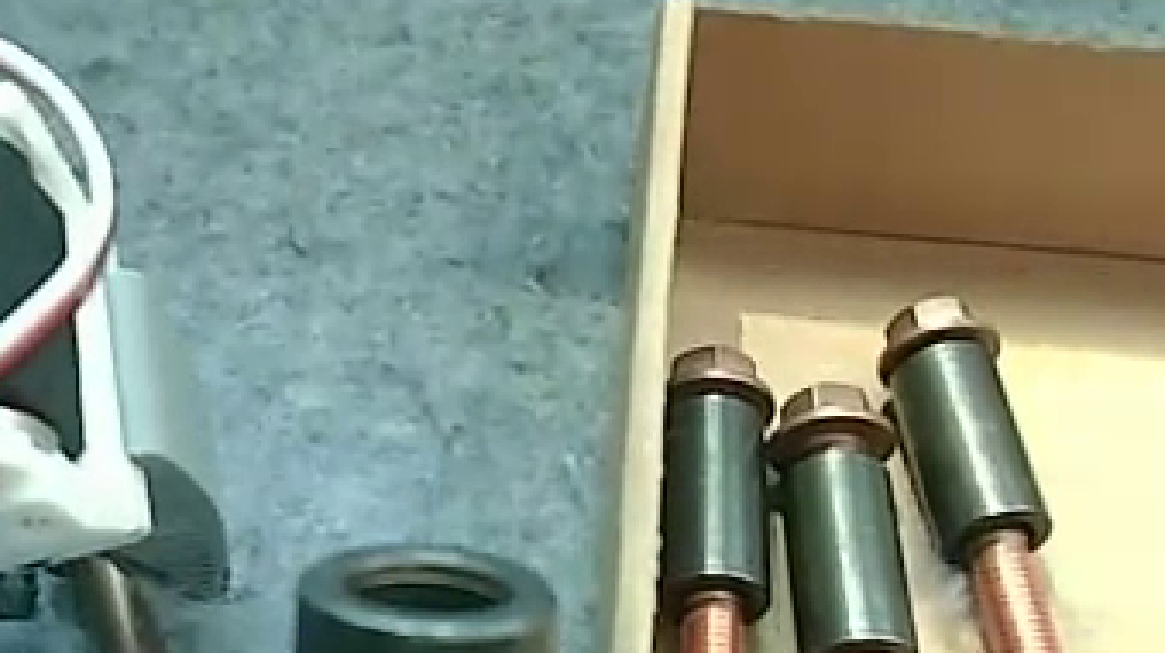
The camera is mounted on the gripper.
- the copper bolt at <1012, 599> depth: 24.0 centimetres.
- the dark metal sleeve at <950, 396> measured width: 1.7 centimetres.
- the dark metal sleeve at <950, 396> distance from lens: 25.4 centimetres.
